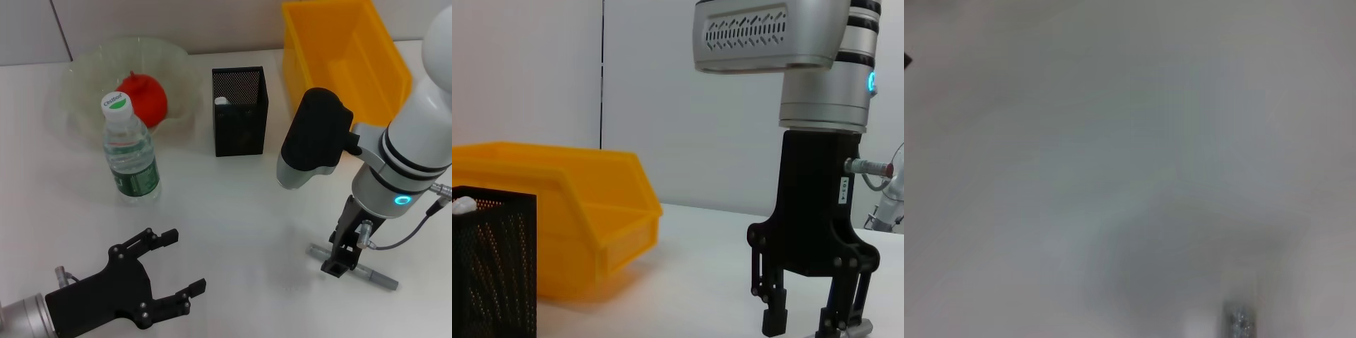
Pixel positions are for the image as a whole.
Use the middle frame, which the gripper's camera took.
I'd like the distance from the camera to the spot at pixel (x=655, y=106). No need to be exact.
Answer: 34 inches
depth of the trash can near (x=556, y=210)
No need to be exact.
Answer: 16 inches
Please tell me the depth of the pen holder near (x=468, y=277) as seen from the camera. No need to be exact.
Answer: 12 inches
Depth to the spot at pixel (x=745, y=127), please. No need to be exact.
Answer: 32 inches
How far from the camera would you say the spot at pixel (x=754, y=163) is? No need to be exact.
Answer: 32 inches
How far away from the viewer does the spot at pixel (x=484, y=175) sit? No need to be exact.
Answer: 17 inches
